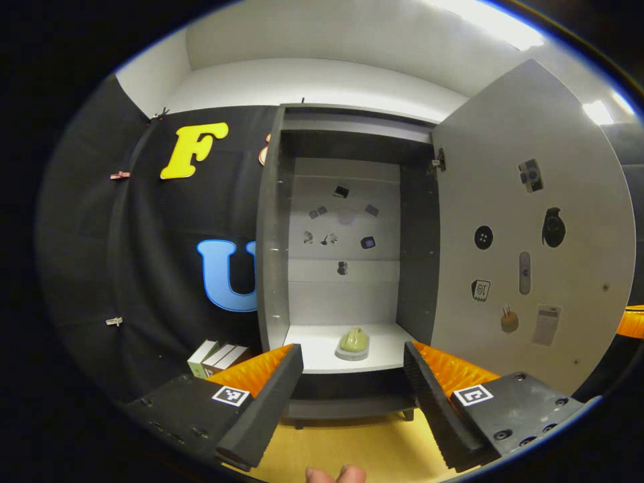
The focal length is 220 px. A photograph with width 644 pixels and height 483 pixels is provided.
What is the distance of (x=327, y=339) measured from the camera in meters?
0.546

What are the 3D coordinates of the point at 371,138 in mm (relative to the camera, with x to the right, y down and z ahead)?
(113, -288, 459)

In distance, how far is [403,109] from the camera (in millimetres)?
902

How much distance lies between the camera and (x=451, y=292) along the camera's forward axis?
1.154ft

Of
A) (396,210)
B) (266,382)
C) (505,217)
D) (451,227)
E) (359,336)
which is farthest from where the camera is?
(396,210)

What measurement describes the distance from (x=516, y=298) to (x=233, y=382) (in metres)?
0.325

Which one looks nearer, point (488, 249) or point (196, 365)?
point (488, 249)

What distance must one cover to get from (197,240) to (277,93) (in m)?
0.891

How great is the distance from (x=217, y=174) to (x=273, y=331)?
0.700 metres

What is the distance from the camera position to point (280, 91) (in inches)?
33.27

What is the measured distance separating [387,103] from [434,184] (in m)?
0.830

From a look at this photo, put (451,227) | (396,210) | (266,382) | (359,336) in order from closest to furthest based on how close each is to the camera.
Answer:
(266,382)
(451,227)
(359,336)
(396,210)

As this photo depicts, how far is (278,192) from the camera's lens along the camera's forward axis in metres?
0.468

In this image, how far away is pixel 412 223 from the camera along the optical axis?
0.592 meters

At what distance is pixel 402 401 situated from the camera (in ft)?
1.337

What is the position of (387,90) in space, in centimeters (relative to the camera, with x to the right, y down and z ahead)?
(33.1, -100.1, 90.0)

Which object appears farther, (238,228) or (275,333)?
(238,228)

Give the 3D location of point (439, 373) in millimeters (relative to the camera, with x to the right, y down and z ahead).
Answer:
(63, 86, 86)

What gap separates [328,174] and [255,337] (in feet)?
2.467

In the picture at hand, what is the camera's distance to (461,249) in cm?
33.3

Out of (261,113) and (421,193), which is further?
(261,113)

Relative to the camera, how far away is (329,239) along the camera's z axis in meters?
0.682

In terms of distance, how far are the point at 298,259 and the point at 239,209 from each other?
33.8 centimetres
